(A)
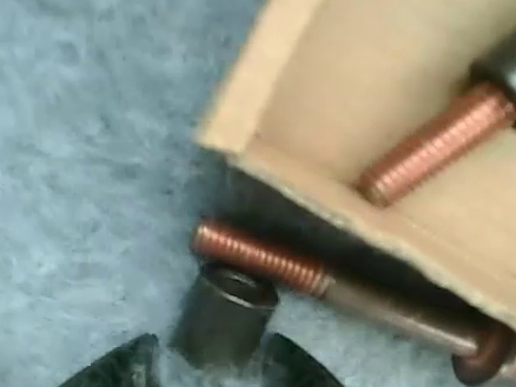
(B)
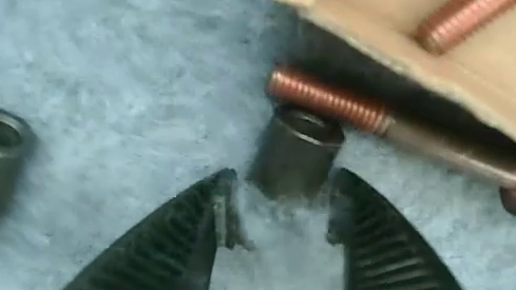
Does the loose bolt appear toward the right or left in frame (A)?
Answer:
Right.
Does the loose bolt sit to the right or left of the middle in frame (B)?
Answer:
Right.
